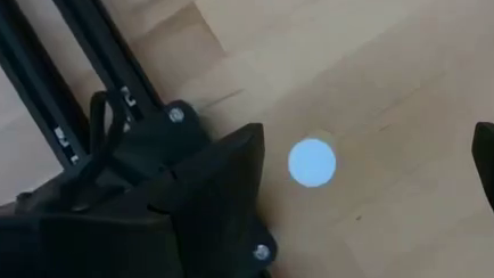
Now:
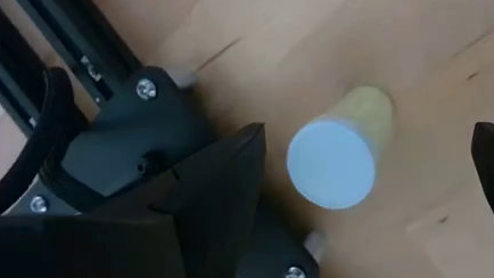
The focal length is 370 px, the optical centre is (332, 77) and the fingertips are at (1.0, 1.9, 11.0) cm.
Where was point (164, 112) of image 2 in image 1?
[186, 133]
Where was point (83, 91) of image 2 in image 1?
[120, 112]
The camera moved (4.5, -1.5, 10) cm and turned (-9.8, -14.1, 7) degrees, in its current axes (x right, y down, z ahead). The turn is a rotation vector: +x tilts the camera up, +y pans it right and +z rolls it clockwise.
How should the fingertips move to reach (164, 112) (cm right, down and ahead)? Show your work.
Match in image 1: (186, 133)
Lens distortion: small
Corrected for the turn = (186, 133) rotated by (9.8, 14.1, -7) degrees = (288, 78)
Shift in x = 288 - 164 = 124 px
Pixels from centre = 288 - 332 = -44 px
Depth = (focal length * move right - pixels from centre * move ahead) / shift = (370 * 4.5 - (-44) * 10) / 124 = (1665 - (-440)) / 124 = 2105 / 124 = 17.0 cm
Right of the camera = (x - centre x) * depth / focal length = (164 - 332) * 17.0 / 370 = -7.7 cm
Down from the camera = (y - centre y) * depth / focal length = (112 - 77) * 17.0 / 370 = 1.6 cm
From the fingertips = (right, down, depth) - fingertips = (-7.7, 1.6, 17.0) - (1.0, 1.9, 11.0) = (-8.7, -0.3, 6.0) cm
Would closing now pinch that exact spot? no
